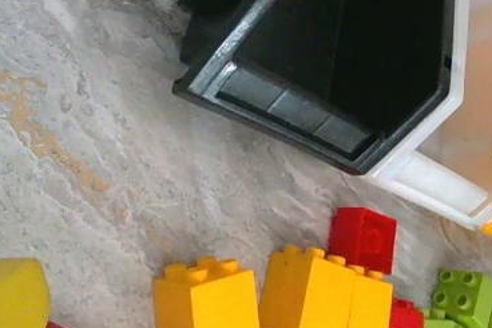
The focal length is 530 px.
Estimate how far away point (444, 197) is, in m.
0.320
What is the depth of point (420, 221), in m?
0.362
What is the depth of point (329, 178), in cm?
30.9
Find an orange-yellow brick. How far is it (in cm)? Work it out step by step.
Pixel: (207, 317)
Endpoints: (157, 327), (257, 317)
Apparent span = sqrt((257 - 157)^2 + (327 - 317)^2) = 100 px
Real span ≈ 4.2 cm
Depth = focal length * real span / apparent span = 530 * 4.2 / 100 = 22.3 cm
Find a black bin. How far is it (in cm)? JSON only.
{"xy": [317, 43], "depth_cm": 31.7}
